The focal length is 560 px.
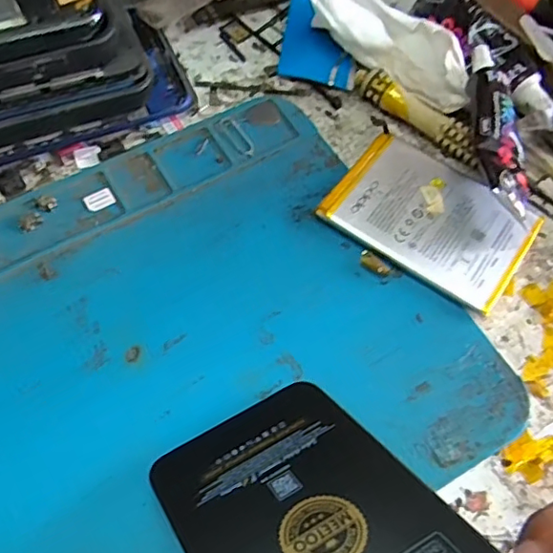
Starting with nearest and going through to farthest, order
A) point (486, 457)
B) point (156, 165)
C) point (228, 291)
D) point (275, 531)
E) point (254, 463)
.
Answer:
point (275, 531) → point (254, 463) → point (486, 457) → point (228, 291) → point (156, 165)

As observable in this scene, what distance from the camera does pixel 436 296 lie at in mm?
246

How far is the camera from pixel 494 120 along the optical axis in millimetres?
272

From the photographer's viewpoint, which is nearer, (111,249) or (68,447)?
(68,447)

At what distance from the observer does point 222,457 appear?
0.19 m

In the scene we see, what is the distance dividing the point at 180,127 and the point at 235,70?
48 mm

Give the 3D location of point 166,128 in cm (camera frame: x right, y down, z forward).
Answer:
(-5.4, -7.1, 28.3)

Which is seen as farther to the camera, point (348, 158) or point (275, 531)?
point (348, 158)

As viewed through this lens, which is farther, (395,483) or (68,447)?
(68,447)

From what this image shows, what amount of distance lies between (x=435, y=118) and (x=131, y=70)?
0.14 meters

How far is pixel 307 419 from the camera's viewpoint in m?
0.20

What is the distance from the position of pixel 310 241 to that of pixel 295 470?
4.41 inches

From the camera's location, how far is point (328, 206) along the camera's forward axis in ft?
0.85

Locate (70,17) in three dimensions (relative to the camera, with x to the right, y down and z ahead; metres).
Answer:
(-0.078, -0.096, 0.221)

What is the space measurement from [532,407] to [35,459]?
19.8 centimetres

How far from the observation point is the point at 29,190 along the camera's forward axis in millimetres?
256

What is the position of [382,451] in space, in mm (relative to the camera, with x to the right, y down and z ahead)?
(35, 58, 180)

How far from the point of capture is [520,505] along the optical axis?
206 millimetres

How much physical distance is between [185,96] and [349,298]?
13.2 cm

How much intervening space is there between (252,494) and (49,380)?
3.81 inches

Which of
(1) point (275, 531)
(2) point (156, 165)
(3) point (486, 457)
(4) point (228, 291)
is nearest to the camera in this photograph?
(1) point (275, 531)

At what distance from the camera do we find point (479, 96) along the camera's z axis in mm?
282

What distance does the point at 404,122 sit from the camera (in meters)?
0.30
